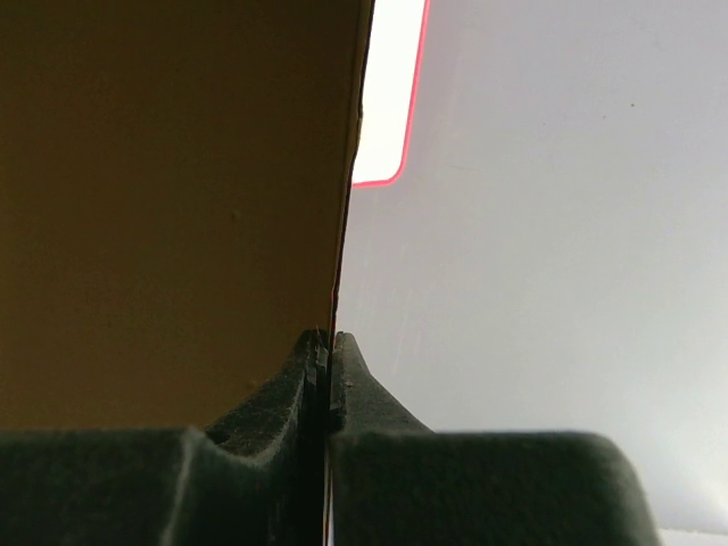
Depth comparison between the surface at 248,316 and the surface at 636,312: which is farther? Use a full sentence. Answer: Of the surface at 248,316 and the surface at 636,312, the camera is farther from the surface at 636,312.
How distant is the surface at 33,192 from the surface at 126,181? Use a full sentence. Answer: The distance separating the surface at 126,181 and the surface at 33,192 is roughly 3.3 centimeters.
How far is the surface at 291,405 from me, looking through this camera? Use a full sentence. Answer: Relative to the camera, the surface at 291,405 sits at a depth of 8.7 centimeters.
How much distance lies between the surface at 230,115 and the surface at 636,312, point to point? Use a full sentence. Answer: The estimated distance from the surface at 636,312 to the surface at 230,115 is 59.8 centimeters.
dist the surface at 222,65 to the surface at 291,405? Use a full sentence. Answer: The surface at 222,65 and the surface at 291,405 are 11.1 centimeters apart.
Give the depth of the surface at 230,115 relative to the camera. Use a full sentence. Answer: The camera is separated from the surface at 230,115 by 15.3 centimeters.
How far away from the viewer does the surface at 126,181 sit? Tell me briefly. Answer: The scene depth at the surface at 126,181 is 15.8 centimeters.
